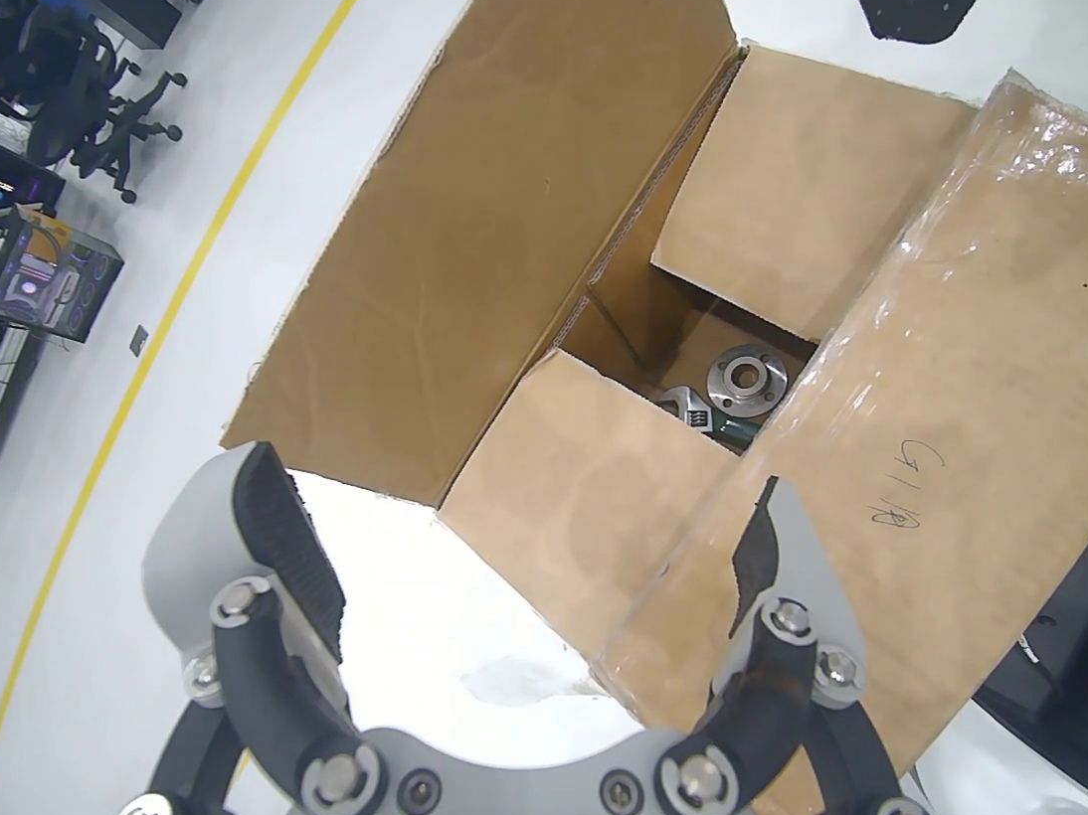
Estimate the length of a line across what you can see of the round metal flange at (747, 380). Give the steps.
Real size ≈ 5.3 cm
Edge pixels: (747, 345), (747, 417)
Size in the image = 417 − 345 = 72 px
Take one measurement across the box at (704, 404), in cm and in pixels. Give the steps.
Real size ≈ 30.7 cm
Edge pixels: (566, 639), (891, 88)
Size in the image = √((891 − 566)² + (639 − 88)²) = 640 px
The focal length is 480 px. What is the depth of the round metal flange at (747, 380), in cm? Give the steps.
Depth = focal length × real size / size in the image = 480 × 5.3 / 72 = 35.3 cm
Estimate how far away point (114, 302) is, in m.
2.072
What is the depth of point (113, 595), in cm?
171.2
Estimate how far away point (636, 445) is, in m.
0.233
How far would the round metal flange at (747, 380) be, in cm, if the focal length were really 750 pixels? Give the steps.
Depth = focal length × real size / size in the image = 750 × 5.3 / 72 = 55.2 cm
